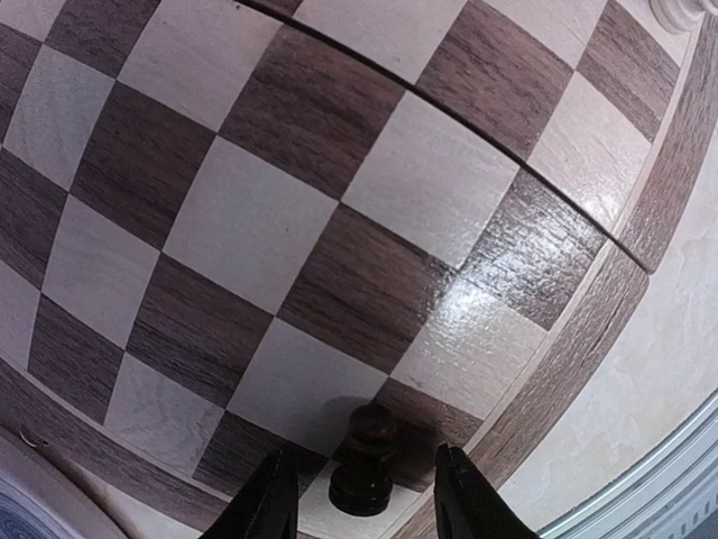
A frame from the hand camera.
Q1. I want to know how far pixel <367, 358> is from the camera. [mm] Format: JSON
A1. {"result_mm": 91}

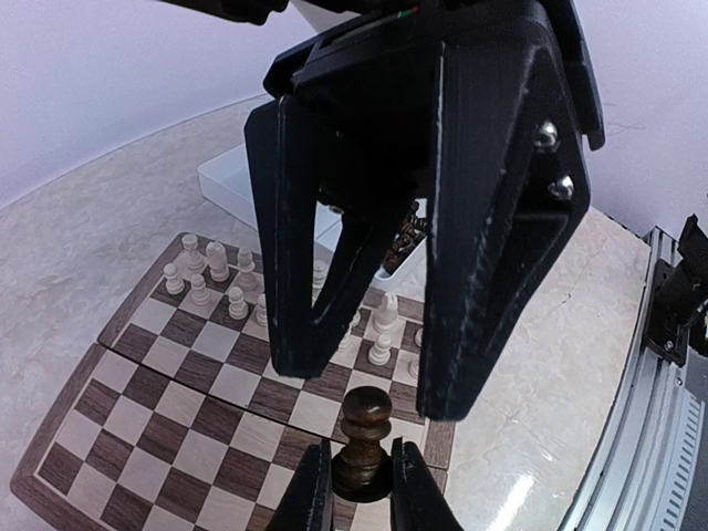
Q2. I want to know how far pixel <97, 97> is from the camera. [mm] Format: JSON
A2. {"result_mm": 460}

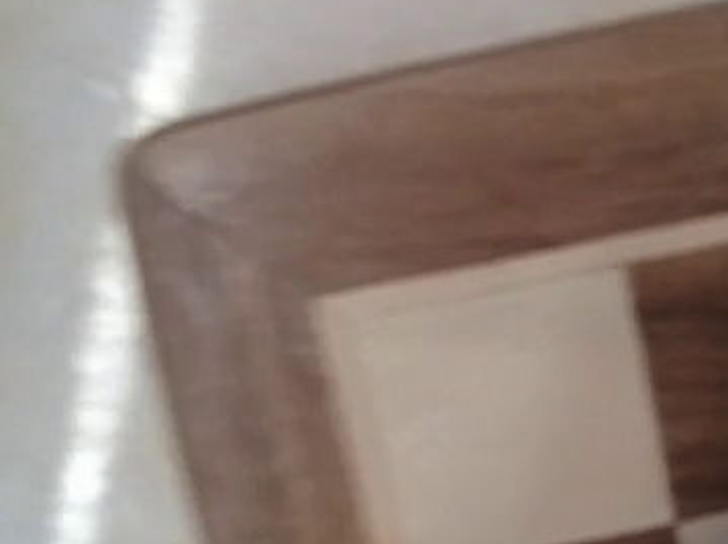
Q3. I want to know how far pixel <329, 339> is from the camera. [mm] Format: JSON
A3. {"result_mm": 113}

